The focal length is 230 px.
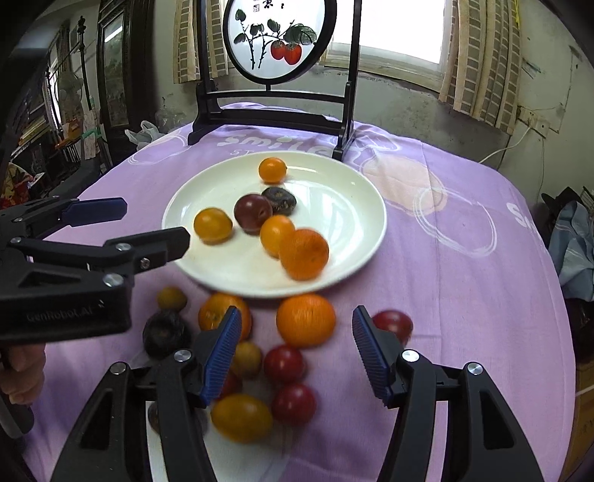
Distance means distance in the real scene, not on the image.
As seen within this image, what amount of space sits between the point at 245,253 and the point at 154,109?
162.0 cm

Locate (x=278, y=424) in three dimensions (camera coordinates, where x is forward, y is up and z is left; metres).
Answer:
(0.131, -0.133, 0.014)

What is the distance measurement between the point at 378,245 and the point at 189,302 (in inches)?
7.29

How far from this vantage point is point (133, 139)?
37.28 inches

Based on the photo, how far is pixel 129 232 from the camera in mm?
264

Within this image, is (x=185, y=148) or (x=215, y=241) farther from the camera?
(x=185, y=148)

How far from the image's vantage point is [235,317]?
0.363 ft

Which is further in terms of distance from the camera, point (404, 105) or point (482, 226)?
point (404, 105)

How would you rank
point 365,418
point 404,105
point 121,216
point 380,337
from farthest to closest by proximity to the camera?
point 404,105, point 121,216, point 365,418, point 380,337

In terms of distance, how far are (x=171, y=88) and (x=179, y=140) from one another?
3.652 ft

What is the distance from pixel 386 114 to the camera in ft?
2.87

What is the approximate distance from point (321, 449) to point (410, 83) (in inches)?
43.78

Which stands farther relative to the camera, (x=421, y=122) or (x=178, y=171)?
(x=421, y=122)

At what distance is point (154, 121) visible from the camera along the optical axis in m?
1.23

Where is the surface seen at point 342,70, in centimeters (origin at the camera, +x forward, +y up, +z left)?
(80.5, 74.4, -19.5)

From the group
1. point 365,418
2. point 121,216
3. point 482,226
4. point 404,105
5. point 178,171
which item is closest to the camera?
point 365,418

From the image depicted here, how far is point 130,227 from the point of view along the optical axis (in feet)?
0.89

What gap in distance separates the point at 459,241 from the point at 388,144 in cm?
28.3

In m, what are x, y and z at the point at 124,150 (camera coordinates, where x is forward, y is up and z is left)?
(1.267, 0.677, 1.256)

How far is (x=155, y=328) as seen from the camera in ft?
0.52

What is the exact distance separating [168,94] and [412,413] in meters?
1.75

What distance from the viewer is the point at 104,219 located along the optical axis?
137mm

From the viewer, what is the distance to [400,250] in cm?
25.2
